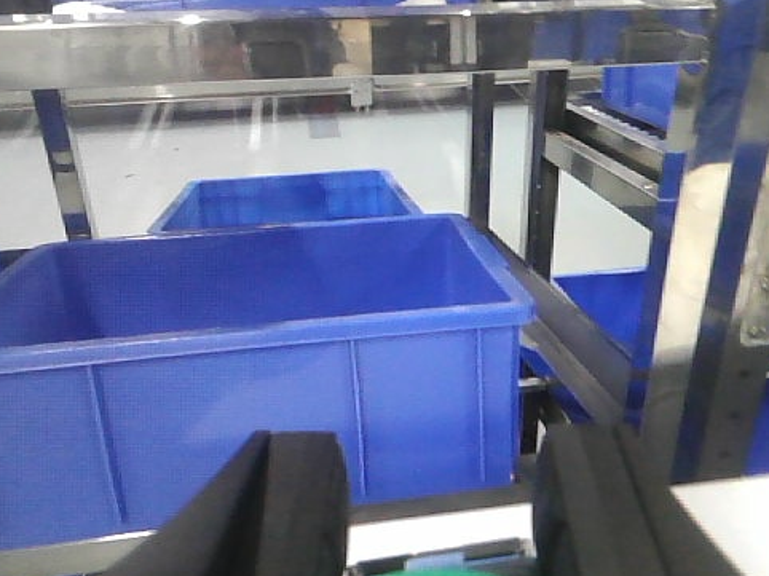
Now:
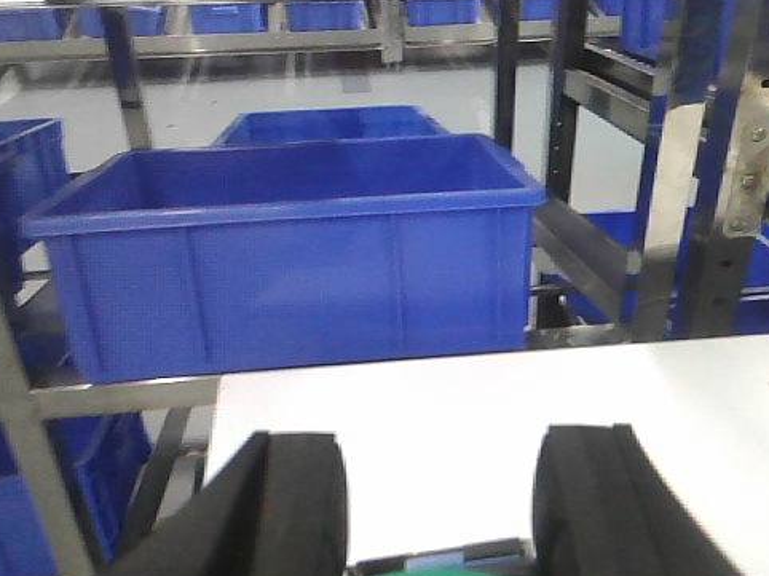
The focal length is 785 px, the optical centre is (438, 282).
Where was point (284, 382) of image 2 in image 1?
hidden
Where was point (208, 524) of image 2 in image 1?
on the gripper
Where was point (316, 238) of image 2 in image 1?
[258, 370]
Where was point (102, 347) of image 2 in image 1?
out of view
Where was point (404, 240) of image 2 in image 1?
[366, 367]
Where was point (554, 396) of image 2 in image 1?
hidden
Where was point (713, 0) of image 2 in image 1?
[733, 85]
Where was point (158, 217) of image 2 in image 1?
[57, 355]
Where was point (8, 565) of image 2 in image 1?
out of view
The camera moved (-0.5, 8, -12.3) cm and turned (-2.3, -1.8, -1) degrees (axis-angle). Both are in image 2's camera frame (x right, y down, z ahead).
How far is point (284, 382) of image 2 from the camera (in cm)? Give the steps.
In image 1: hidden, so can't triangulate
Estimated depth ≈ 66.9 cm
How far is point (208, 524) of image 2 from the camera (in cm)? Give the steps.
In image 1: it moves with the camera, so can't triangulate
Estimated depth ≈ 8.9 cm
